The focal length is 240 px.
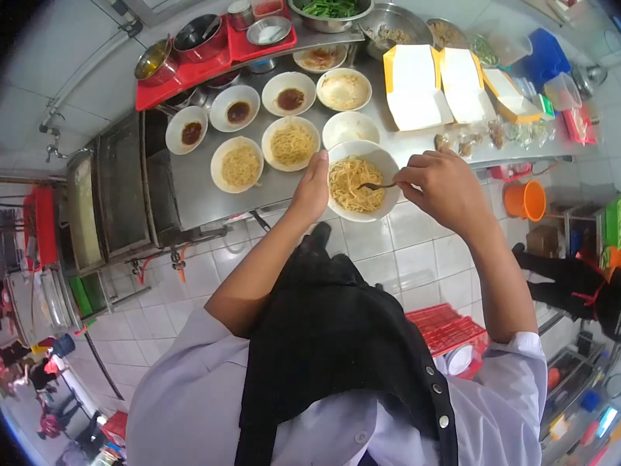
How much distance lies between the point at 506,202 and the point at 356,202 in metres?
1.795

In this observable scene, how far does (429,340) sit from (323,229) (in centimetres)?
95.2

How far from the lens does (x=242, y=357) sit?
244 mm

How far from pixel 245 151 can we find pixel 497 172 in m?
1.799

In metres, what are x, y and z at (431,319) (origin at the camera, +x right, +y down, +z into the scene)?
(0.756, 0.545, 1.299)

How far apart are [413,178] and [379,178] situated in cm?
13.6

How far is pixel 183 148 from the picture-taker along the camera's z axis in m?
0.627

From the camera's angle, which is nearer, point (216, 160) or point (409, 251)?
point (216, 160)

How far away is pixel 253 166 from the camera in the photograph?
0.638 meters

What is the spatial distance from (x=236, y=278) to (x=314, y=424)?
0.283 metres

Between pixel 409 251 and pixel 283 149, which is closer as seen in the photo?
pixel 283 149

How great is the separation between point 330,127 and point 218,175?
13.53 inches

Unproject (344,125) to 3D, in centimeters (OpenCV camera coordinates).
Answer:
(9.2, -30.6, 63.0)

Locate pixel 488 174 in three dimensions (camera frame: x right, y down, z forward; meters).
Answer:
(1.333, -0.463, 1.405)

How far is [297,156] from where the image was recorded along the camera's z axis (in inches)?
24.92

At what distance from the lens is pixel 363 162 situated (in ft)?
1.467

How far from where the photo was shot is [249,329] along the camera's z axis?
316 mm

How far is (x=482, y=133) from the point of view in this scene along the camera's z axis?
23.74 inches

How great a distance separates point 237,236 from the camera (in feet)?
5.249

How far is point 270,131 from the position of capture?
60.8 centimetres
